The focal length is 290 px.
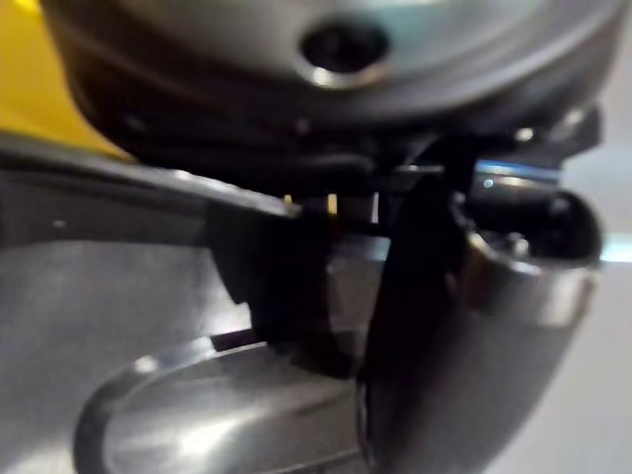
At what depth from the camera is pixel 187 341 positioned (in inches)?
3.76

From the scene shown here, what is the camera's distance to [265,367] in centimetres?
10.6

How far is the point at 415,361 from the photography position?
6.3 cm

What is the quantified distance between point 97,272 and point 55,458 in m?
0.06

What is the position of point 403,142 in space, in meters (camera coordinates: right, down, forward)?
(0.014, -0.021, 0.056)

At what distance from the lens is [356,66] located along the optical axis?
1.81 inches

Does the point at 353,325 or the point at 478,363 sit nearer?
the point at 478,363

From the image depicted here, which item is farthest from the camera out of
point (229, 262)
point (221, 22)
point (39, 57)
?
point (39, 57)

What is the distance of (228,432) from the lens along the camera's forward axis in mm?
106

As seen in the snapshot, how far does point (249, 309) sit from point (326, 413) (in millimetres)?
55

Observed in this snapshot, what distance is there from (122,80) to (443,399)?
0.08m

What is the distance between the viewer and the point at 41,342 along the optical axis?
79mm

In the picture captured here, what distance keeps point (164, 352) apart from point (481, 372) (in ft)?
0.30

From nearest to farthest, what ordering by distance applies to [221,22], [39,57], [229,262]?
[221,22] → [229,262] → [39,57]

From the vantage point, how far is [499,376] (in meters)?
0.05

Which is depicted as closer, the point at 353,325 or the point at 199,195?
the point at 199,195

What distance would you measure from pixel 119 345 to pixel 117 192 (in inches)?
1.85

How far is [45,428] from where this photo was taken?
0.269ft

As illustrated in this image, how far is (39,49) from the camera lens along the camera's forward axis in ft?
0.42

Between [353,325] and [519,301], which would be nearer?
[519,301]

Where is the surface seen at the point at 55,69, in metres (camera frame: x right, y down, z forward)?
(-0.121, -0.081, 0.127)

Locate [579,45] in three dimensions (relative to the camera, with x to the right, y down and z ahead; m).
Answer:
(0.033, -0.027, 0.038)

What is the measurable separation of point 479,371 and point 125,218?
0.09 m
